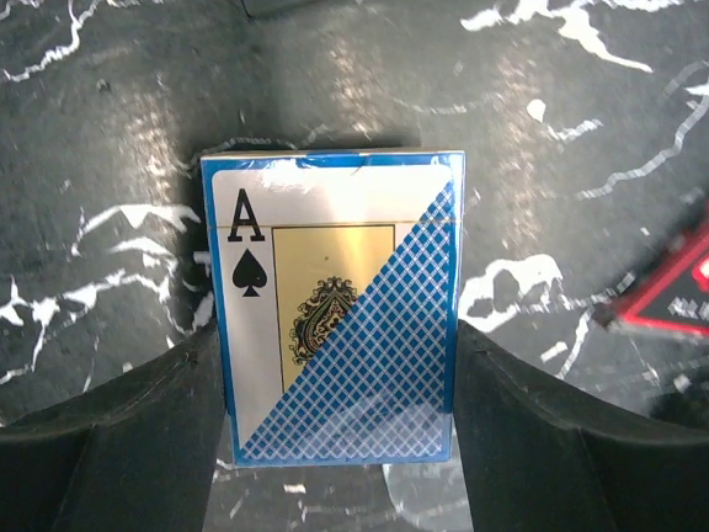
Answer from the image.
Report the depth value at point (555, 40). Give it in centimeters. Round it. 15 centimeters
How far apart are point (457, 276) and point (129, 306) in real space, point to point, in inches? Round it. 4 inches
